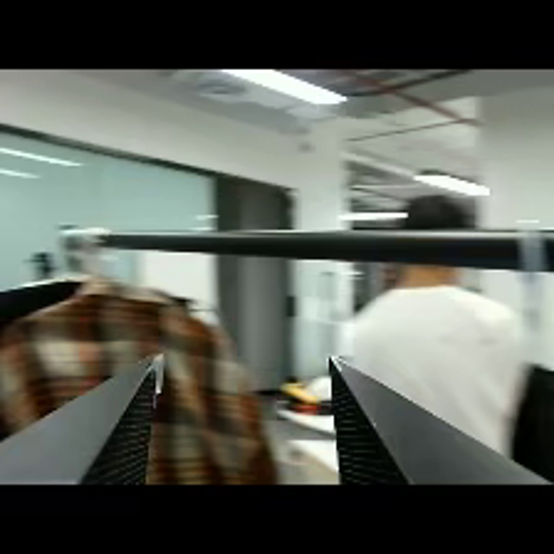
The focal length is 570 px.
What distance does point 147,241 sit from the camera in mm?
631
